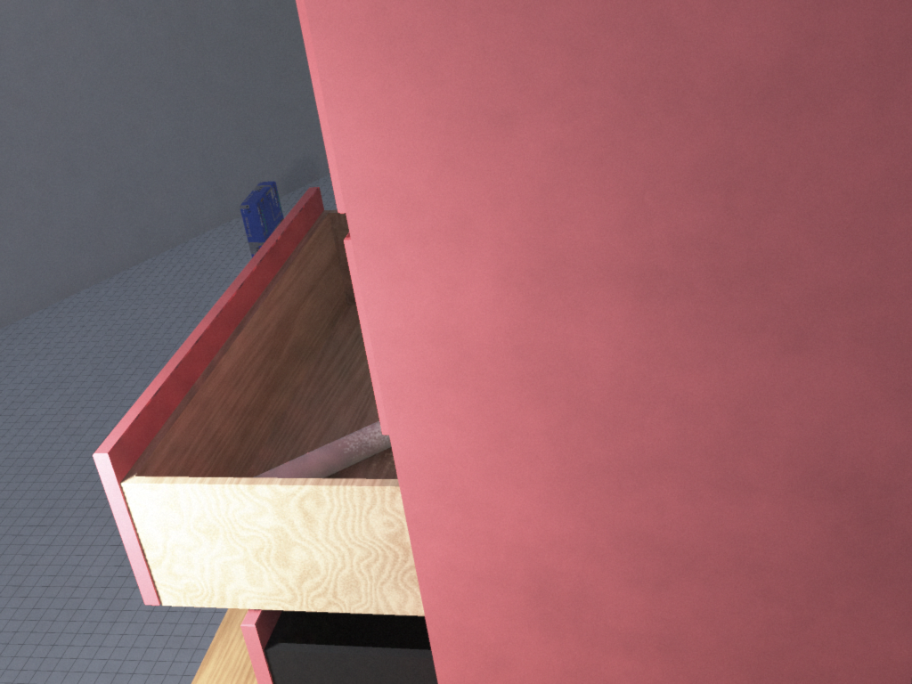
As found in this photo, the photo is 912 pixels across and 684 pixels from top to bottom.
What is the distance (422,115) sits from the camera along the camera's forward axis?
591 millimetres

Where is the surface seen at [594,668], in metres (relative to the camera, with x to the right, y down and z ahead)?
(0.094, 0.220, 0.763)

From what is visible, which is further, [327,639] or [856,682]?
[327,639]

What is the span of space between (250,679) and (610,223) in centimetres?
60.1

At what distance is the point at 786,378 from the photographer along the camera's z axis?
625 millimetres

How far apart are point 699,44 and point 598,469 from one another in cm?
26.1

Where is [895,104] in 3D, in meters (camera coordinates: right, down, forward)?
(0.210, -0.113, 0.540)

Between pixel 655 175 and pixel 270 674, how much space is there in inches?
19.77

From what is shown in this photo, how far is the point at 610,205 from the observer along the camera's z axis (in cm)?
59.5

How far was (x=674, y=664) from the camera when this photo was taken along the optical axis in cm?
74.7

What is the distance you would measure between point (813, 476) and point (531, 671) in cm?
24.8

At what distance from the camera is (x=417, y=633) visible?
1.001m

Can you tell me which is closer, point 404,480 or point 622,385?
point 622,385

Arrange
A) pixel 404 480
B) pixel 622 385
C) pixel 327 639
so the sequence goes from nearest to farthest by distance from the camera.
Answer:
pixel 622 385, pixel 404 480, pixel 327 639

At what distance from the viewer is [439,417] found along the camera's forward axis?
685 millimetres

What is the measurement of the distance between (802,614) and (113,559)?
7.426 feet

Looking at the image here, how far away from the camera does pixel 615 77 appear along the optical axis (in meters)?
0.560

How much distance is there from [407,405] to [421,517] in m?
0.085

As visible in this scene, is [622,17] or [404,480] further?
[404,480]

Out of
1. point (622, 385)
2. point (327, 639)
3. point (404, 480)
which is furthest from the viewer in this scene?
point (327, 639)

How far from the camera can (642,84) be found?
1.836ft

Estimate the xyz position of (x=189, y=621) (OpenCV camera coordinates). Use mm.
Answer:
(-581, 608, 2461)

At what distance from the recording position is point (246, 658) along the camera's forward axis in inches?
40.35
